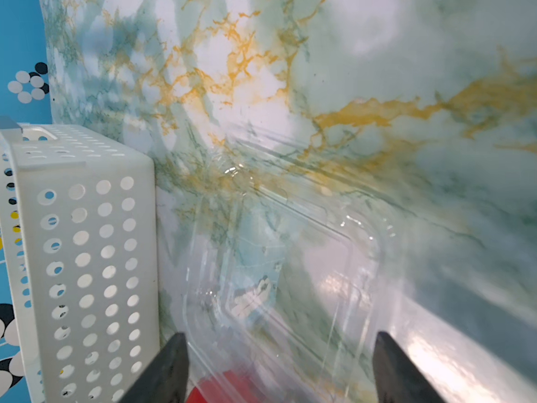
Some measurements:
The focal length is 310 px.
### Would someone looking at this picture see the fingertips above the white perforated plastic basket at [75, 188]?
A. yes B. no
B

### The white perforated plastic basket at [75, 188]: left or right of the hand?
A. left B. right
A

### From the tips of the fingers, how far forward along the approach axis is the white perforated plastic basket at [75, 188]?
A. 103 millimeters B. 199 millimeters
A

